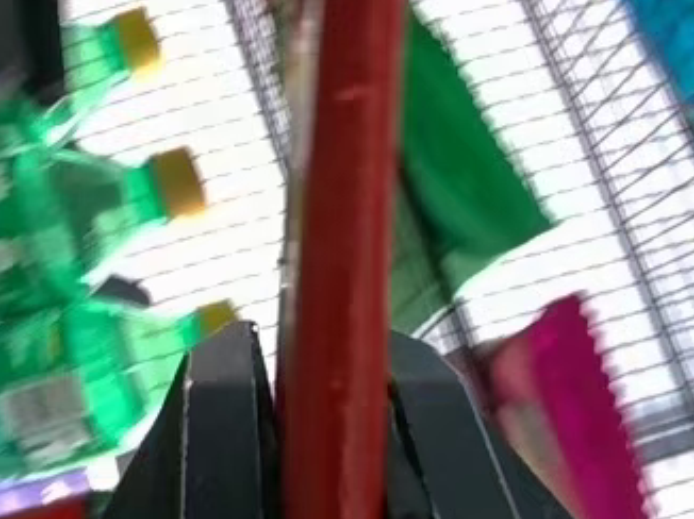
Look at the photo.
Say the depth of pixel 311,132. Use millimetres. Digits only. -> 63
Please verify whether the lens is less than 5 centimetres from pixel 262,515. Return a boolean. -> false
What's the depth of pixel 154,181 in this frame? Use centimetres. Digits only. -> 31.6
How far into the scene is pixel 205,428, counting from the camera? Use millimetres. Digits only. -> 73
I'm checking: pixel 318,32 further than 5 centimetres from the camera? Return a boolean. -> true
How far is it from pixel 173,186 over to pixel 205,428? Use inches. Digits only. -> 10.0
